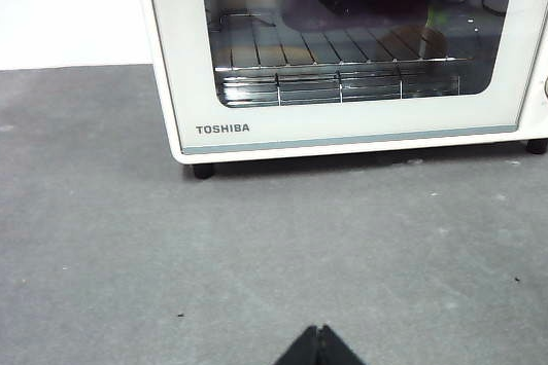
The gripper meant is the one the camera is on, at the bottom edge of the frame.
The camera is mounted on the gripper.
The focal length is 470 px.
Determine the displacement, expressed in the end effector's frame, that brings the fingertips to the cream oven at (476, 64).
right: 127 millimetres, up: 77 millimetres and forward: 302 millimetres
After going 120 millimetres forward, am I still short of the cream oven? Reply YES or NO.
YES
